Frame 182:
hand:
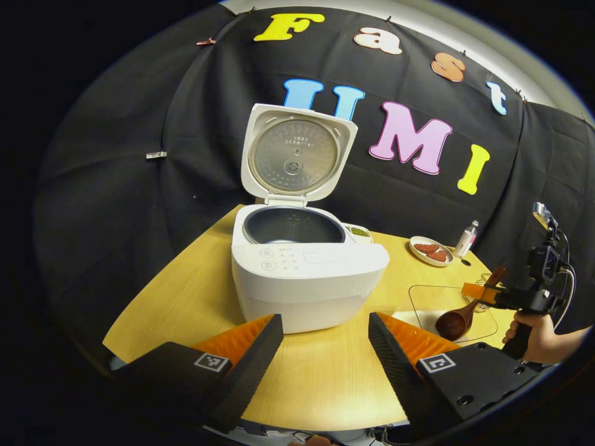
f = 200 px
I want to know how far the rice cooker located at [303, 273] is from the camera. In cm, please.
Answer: 22.7 cm
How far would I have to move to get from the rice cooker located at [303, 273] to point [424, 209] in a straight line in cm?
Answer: 84.8 cm
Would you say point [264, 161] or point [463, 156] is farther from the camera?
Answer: point [463, 156]
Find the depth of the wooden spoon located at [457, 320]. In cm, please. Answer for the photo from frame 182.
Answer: 26.0 cm
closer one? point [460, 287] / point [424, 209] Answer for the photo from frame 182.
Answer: point [460, 287]
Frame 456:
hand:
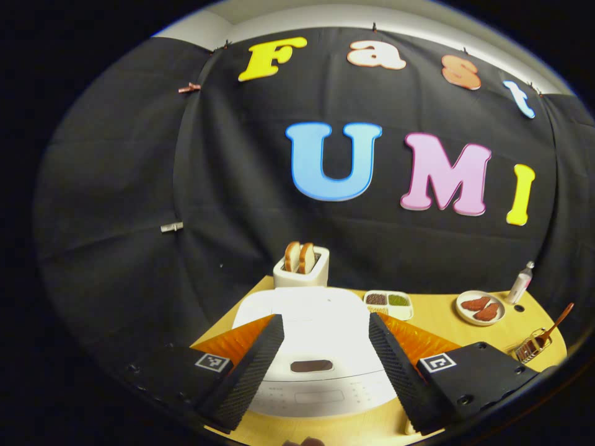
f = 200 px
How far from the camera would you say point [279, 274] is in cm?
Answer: 52.3 cm
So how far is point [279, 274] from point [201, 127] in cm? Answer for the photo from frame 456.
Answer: 77.6 cm
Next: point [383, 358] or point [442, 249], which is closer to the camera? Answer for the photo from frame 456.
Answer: point [383, 358]
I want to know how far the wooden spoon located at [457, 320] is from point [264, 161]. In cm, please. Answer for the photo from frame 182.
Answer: 58.0 cm
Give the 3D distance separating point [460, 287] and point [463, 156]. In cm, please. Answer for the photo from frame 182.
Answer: 70.3 cm
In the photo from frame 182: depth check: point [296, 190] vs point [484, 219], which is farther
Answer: point [484, 219]
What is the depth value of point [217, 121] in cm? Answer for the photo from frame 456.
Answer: 69.6 cm
